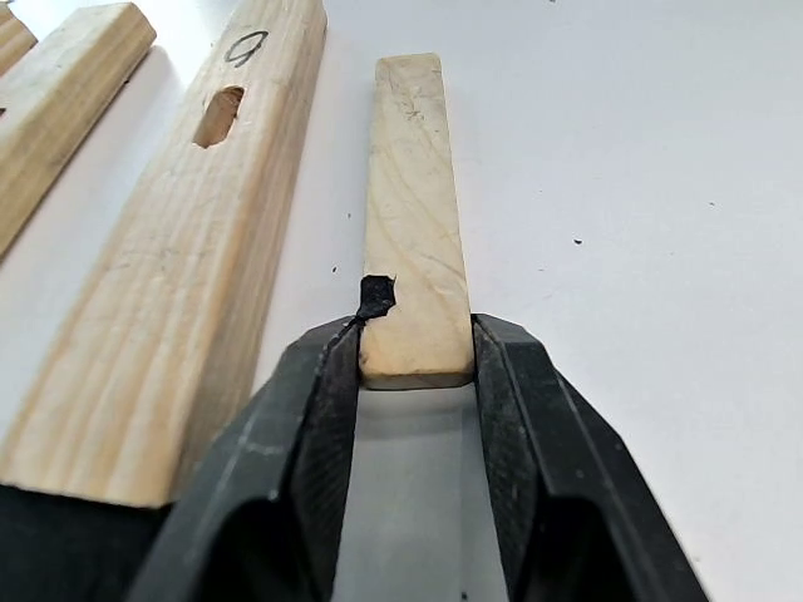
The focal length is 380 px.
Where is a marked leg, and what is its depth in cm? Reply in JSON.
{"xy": [190, 264], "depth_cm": 9.7}
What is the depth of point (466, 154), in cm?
13.6
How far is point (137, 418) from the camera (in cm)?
7.6
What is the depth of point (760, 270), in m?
0.105
